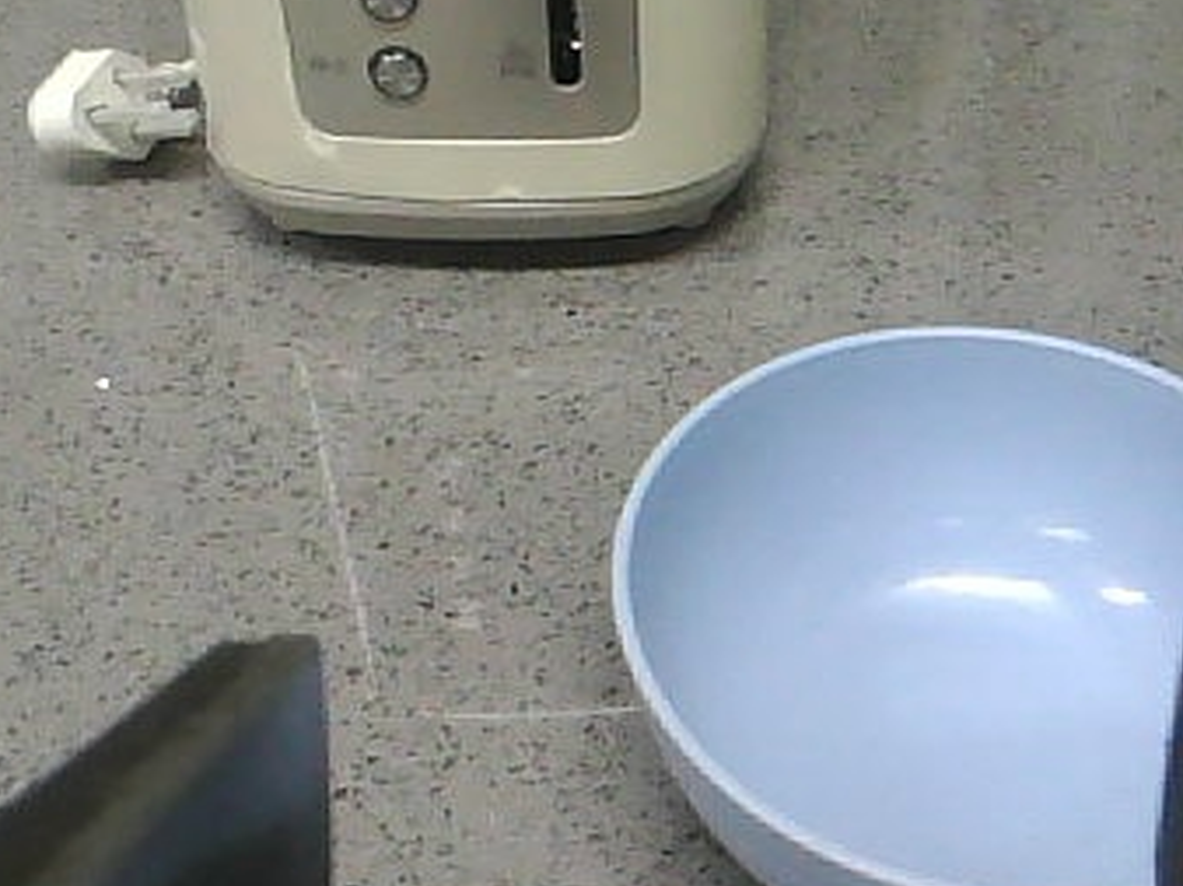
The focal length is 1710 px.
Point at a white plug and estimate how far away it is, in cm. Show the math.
Pixel: (103, 103)
Opposite edges: (115, 50), (115, 159)
Span in pixels = 159 − 50 = 109 px
Physical span ≈ 3.1 cm
Distance = focal length × physical span ÷ span in pixels = 1710 × 3.1 ÷ 109 = 48.6 cm
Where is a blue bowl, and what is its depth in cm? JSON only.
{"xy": [915, 562], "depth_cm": 35.8}
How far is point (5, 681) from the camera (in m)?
0.349
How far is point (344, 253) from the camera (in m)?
0.465
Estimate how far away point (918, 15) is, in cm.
57.7
